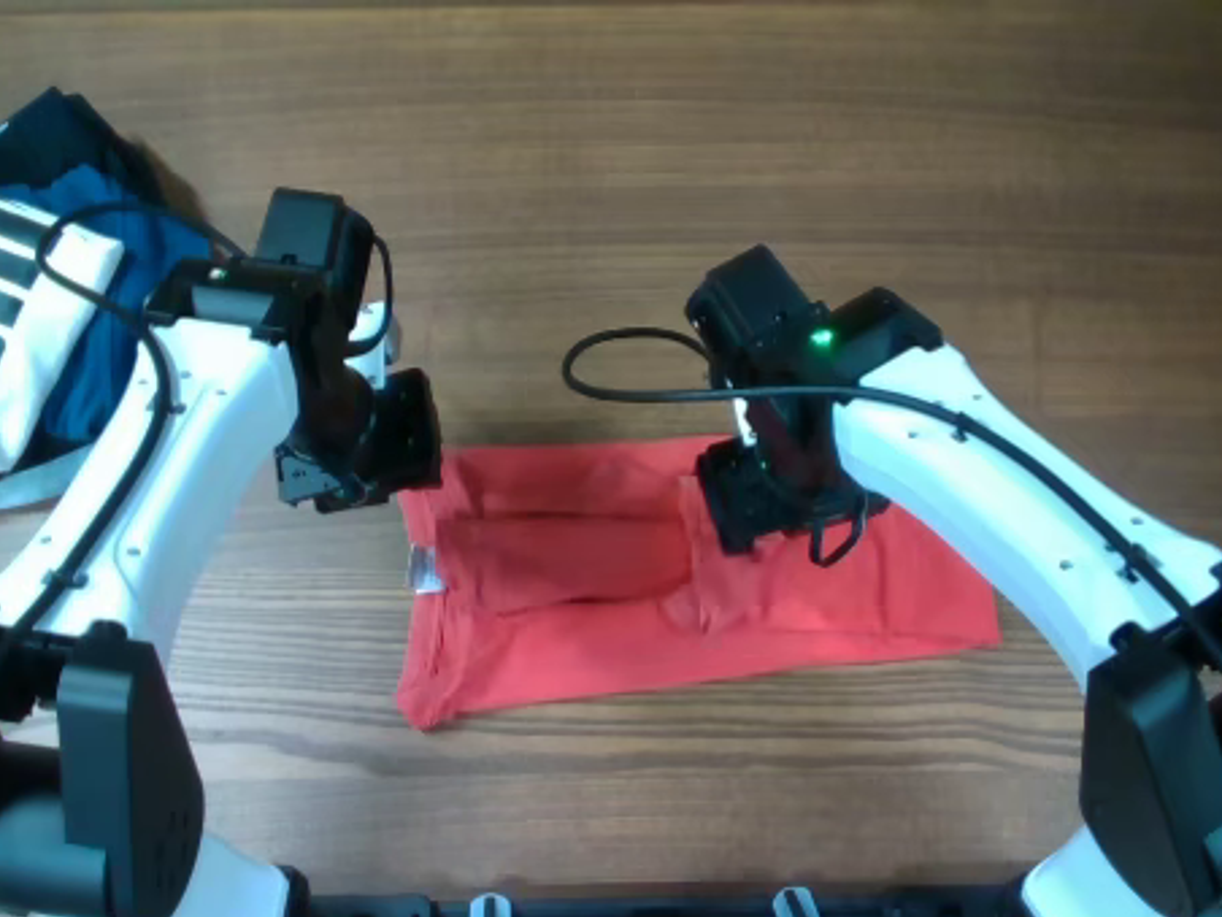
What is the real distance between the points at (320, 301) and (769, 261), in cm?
24.0
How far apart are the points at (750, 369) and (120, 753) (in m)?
0.384
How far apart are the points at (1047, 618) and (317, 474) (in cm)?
43.8
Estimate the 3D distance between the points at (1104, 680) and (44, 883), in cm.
38.6
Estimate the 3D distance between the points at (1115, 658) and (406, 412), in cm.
44.5
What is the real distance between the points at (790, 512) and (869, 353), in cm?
18.9
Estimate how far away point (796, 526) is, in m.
0.751
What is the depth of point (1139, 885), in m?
0.492
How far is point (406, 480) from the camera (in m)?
0.755
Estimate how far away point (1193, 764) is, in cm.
43.8
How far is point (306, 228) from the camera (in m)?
0.656
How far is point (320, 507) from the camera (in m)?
0.771
